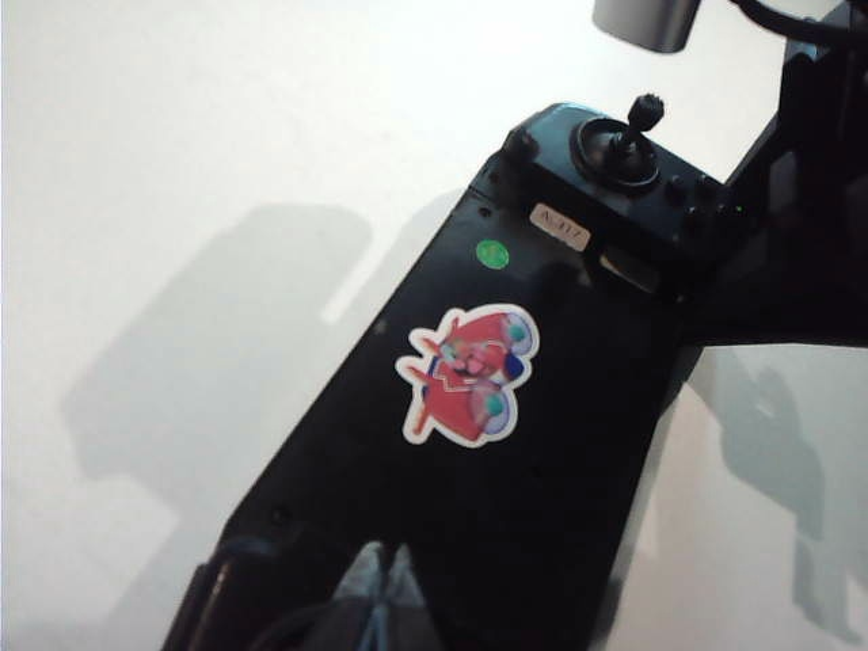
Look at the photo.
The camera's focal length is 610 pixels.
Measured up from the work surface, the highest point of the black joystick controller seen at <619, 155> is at 6.0 centimetres.
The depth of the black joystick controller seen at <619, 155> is 19.4 centimetres.
